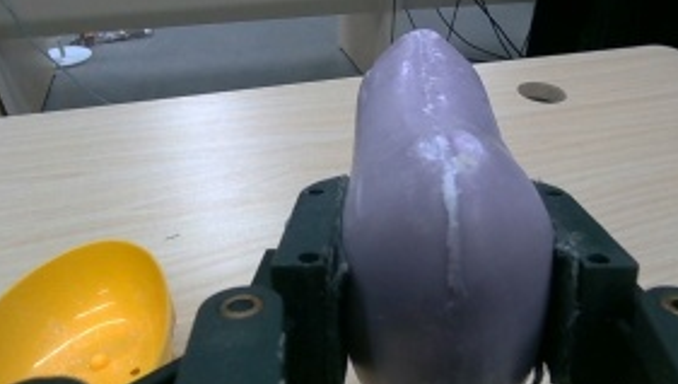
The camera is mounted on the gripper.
Quick one: depth of the spot at 174,228? Round it. Tell me briefly. The distance between the lens and the spot at 174,228 is 36cm.
Report the depth value at the spot at 261,80. Round it. Tell me briefly. The camera sees the spot at 261,80 at a depth of 237cm.
In this picture, how far from the camera is the spot at 307,8? Round it. Tell me briefly. The depth of the spot at 307,8 is 180cm.
Does the camera see the spot at 331,375 at a greater distance than the spot at 252,134? True or false? False.
